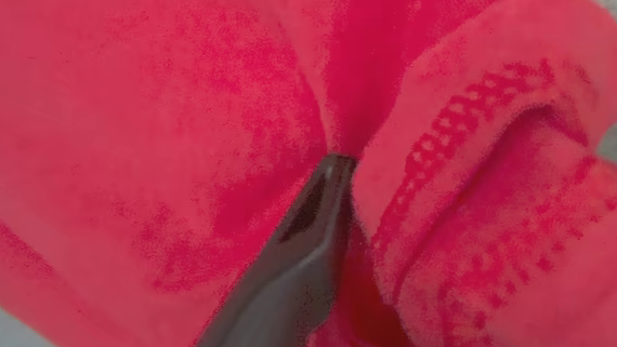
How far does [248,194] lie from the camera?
0.397 feet

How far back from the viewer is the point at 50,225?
15.0 cm

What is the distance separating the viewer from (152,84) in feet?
0.423

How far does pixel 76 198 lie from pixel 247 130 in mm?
54

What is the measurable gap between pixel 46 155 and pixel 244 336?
0.319 ft

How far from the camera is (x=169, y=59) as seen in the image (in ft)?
0.411

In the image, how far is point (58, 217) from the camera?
0.148m

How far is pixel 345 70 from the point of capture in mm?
100

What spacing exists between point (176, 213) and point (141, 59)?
36 millimetres

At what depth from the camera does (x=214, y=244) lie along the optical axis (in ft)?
0.418

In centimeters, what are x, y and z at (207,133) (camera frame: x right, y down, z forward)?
(-2.2, -0.9, 12.3)

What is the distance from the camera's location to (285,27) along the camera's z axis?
0.105 m

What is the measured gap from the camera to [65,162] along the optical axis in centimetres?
14.6

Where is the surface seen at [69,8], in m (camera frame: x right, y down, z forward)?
(-0.056, -0.040, 0.135)

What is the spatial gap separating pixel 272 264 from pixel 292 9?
0.160ft

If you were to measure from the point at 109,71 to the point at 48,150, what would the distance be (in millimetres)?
29

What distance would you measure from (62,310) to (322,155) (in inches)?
3.88

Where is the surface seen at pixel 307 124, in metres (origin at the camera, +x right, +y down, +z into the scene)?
(0.000, -0.010, 0.109)
